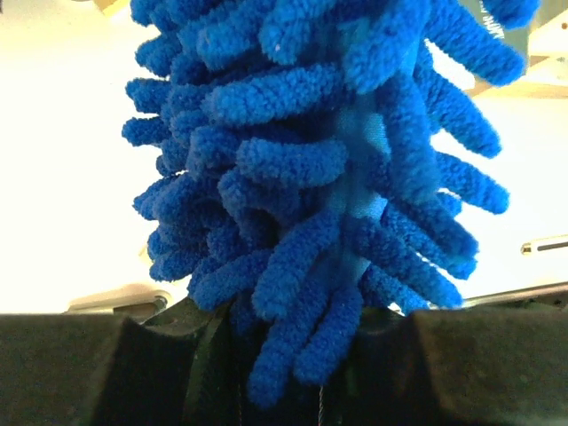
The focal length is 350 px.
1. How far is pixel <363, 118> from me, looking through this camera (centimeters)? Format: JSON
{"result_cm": 7}
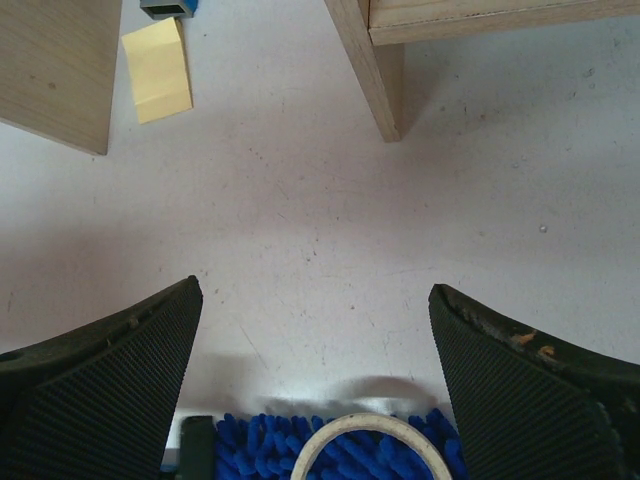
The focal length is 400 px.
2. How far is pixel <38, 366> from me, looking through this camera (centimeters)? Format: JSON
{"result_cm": 7}
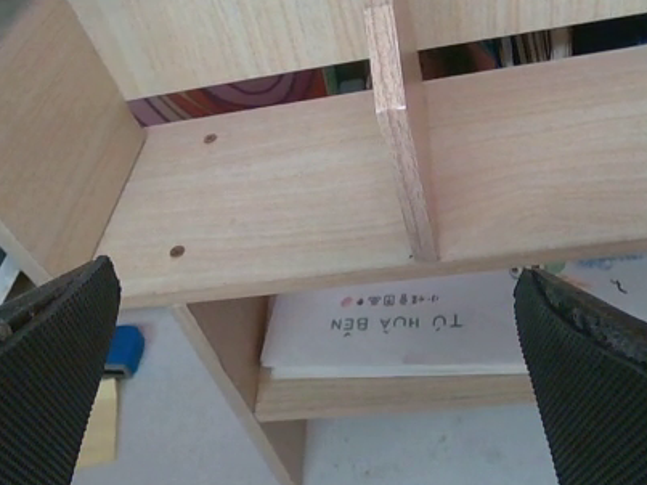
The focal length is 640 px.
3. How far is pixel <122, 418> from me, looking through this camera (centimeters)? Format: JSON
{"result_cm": 57}
